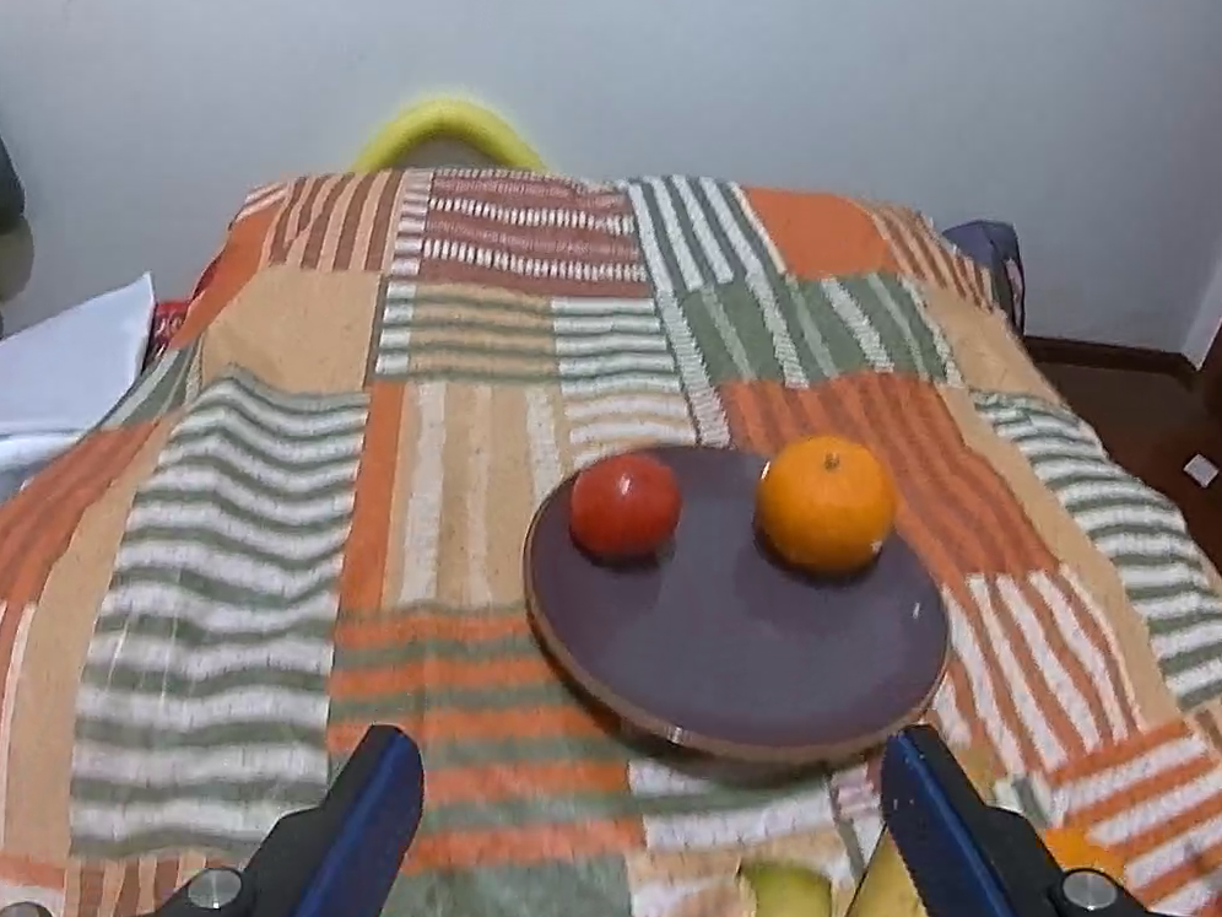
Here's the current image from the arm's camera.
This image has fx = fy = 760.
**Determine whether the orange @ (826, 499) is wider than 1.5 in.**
Yes

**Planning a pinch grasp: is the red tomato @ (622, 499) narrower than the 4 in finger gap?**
Yes

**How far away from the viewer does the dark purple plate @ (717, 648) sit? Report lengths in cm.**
Somewhere near 32.2 cm.

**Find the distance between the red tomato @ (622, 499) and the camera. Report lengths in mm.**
Close to 328 mm.

